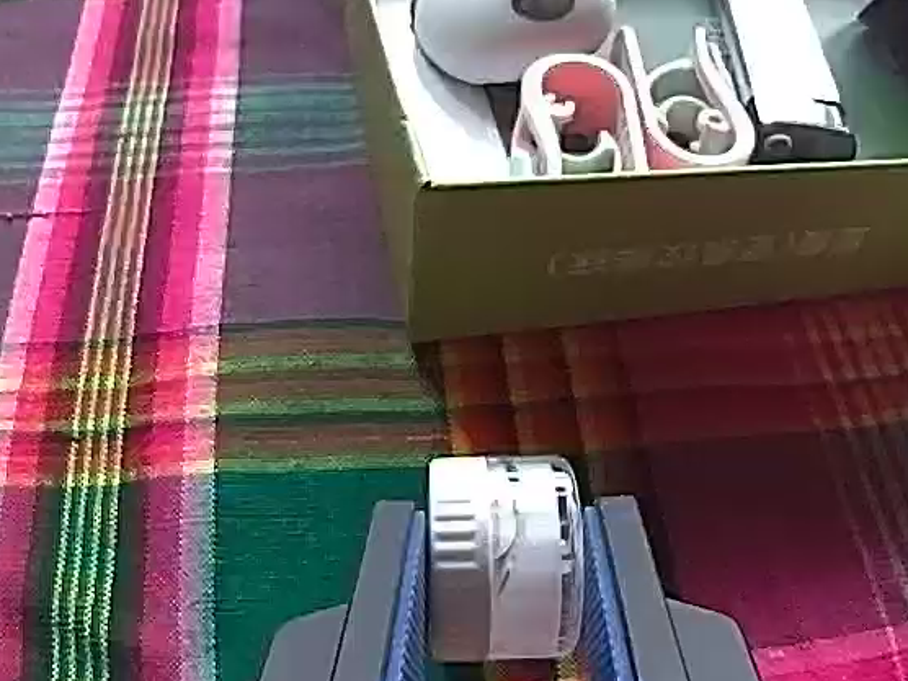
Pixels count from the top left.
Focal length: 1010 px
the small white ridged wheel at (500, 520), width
Roughly 1.8 centimeters.
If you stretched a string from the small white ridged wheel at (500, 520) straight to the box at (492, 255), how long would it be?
Roughly 5.4 centimeters.
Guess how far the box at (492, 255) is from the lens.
Roughly 15.5 centimeters.
